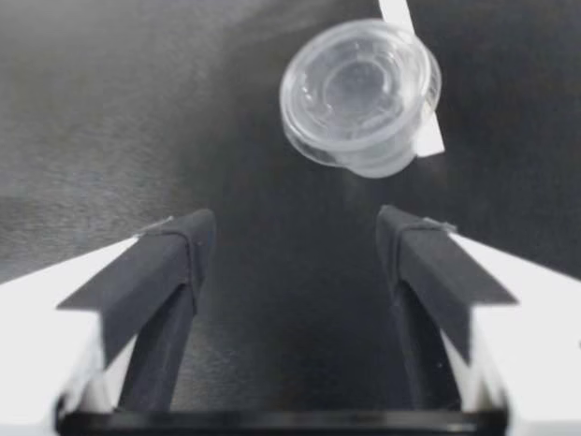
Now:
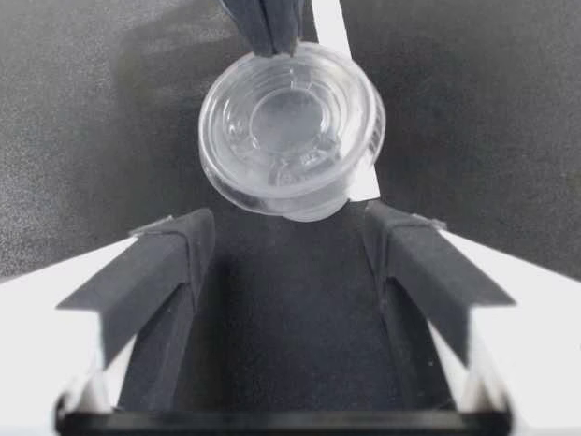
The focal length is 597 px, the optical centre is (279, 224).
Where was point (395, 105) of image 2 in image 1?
[455, 70]
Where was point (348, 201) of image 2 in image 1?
[416, 156]
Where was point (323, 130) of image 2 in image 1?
[385, 92]
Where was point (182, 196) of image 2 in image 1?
[269, 165]
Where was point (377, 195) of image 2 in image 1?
[442, 150]
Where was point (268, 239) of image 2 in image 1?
[344, 196]
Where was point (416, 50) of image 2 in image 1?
[473, 20]
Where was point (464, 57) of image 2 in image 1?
[518, 22]
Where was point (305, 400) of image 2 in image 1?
[382, 328]
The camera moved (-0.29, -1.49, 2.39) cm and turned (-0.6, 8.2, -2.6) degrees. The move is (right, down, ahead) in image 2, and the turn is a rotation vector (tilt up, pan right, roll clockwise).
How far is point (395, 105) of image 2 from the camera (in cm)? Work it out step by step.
Same point in image 1: (455, 70)
Lens distortion: small
Corrected for the turn = (455, 70) rotated by (0.6, -8.2, 2.6) degrees = (372, 74)
Parallax in y = 74 - 105 = -31 px
Pixels from centre = 74 - 224 = -150 px
Depth = (focal length * move down - pixels from centre * move ahead) / parallax = (597 * (-1.49) - (-150) * 2.39) / (-31) = (-889.53 - (-358.5)) / (-31) = -531.03 / (-31) = 17.1 cm
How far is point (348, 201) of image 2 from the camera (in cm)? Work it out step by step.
Same point in image 1: (416, 156)
Lens distortion: small
Corrected for the turn = (416, 156) rotated by (0.6, -8.2, 2.6) degrees = (331, 155)
Parallax in y = 155 - 201 = -46 px
Pixels from centre = 155 - 224 = -69 px
Depth = (focal length * move down - pixels from centre * move ahead) / parallax = (597 * (-1.49) - (-69) * 2.39) / (-46) = (-889.53 - (-164.91)) / (-46) = -724.62 / (-46) = 15.8 cm
